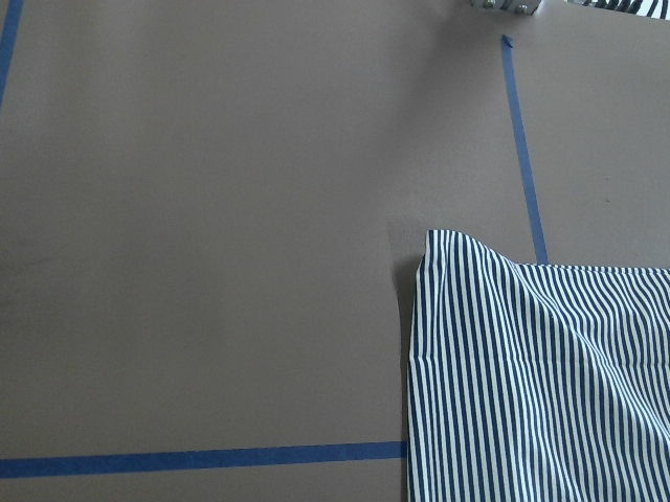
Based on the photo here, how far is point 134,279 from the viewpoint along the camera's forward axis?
31.1 cm

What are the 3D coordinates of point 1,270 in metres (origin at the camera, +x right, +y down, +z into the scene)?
(-0.204, 0.010, 0.297)

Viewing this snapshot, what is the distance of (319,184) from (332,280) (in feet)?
0.242

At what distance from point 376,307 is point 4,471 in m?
0.236

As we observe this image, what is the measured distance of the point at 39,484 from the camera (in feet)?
0.871

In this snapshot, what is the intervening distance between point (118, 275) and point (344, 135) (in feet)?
0.630

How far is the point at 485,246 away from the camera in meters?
0.370

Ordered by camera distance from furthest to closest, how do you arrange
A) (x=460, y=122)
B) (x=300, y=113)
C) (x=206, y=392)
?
(x=460, y=122), (x=300, y=113), (x=206, y=392)

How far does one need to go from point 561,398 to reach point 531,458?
0.158ft

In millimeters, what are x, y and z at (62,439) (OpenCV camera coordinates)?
(-155, 106, 275)

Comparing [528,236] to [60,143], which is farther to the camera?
[528,236]

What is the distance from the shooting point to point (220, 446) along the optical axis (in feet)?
0.954

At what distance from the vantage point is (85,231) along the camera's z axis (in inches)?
12.37

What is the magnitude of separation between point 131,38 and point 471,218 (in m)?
0.293

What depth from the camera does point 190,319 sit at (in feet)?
1.018

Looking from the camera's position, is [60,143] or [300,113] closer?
[60,143]

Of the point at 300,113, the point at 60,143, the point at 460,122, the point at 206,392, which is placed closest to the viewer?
the point at 206,392

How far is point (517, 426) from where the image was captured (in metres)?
0.324

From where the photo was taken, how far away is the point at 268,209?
1.132ft

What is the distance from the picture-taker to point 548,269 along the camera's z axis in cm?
37.6

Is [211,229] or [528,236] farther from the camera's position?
[528,236]

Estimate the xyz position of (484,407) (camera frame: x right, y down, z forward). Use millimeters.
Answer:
(99, 102, 324)

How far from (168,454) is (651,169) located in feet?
1.477
